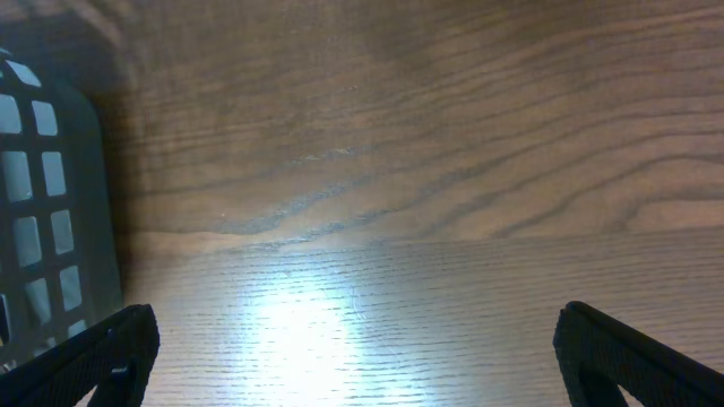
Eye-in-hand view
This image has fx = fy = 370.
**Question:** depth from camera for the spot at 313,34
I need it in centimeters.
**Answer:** 23.3

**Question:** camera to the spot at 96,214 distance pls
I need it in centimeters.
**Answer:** 24.3

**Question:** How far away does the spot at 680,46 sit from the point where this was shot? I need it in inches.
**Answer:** 8.1

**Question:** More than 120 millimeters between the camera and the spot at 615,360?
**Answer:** No

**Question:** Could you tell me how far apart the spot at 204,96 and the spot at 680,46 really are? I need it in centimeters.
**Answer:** 29.0

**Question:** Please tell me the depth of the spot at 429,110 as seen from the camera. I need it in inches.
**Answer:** 9.0

